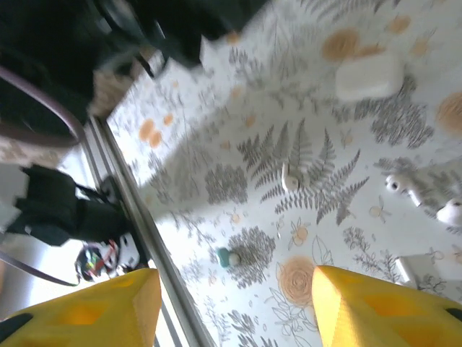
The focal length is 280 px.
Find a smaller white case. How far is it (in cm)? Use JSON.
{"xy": [374, 76], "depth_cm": 25.4}
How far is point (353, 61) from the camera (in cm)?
27.0
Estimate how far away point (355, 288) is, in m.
0.073
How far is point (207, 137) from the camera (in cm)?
39.1
